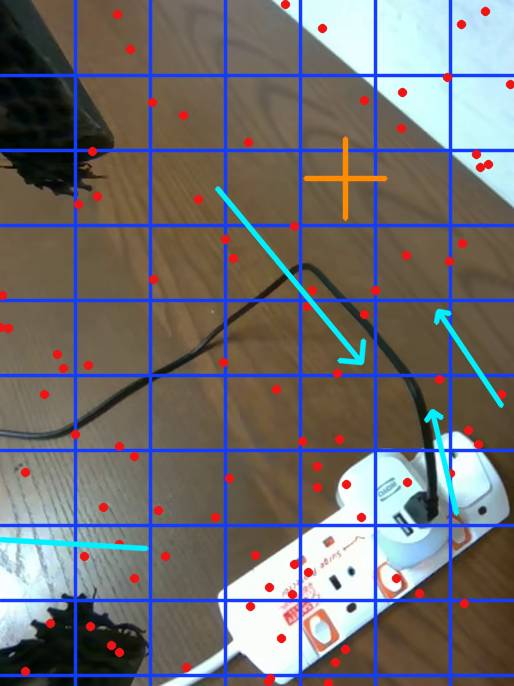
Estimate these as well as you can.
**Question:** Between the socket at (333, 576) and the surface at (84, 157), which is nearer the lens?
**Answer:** The surface at (84, 157)

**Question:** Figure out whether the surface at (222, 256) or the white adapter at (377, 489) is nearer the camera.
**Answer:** The white adapter at (377, 489)

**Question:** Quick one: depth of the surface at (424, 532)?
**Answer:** 0.259 meters

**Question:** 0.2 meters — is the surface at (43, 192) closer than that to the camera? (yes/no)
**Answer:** No

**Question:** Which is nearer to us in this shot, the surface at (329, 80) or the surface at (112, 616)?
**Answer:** The surface at (112, 616)

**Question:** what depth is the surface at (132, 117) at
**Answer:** 0.548 meters

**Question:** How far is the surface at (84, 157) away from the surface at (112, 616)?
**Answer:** 0.307 meters

